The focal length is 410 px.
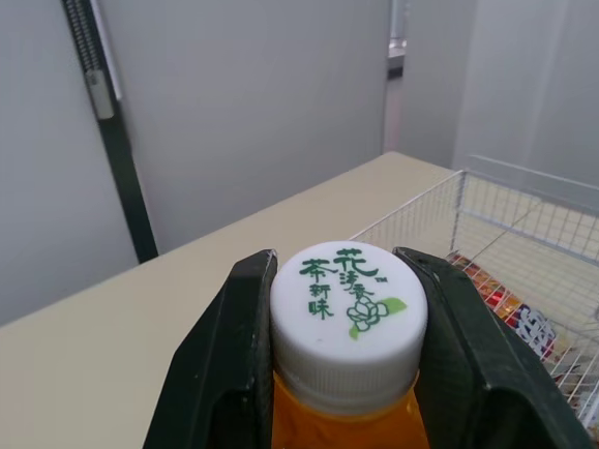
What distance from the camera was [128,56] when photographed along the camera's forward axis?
64.1 centimetres

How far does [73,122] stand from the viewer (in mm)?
607

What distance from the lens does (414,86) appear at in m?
1.01

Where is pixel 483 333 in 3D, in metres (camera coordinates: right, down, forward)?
(0.029, 0.017, 0.063)

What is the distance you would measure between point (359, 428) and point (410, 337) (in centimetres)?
2.2

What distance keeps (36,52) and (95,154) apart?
0.530 ft

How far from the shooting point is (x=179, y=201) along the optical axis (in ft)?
2.64

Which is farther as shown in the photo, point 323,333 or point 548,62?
point 548,62

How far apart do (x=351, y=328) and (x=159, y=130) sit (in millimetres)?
725

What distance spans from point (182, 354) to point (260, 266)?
0.98 inches

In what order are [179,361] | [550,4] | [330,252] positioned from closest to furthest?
[179,361] < [330,252] < [550,4]

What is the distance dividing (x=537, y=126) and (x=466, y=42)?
0.807 ft

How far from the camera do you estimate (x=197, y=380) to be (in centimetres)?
6.0

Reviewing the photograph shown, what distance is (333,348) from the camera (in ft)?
0.23

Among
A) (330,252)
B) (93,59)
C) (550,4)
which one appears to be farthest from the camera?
(550,4)

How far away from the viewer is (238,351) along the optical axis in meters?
0.06

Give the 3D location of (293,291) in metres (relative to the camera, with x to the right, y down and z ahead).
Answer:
(-0.001, 0.013, 0.079)

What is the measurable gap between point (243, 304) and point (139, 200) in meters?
0.71

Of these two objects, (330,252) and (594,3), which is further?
(594,3)

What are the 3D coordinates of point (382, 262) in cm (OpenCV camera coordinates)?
(1.7, 0.8, 8.4)

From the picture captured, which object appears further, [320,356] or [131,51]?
[131,51]

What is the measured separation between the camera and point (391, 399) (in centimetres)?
7.4

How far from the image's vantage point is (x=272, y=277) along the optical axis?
0.09 metres
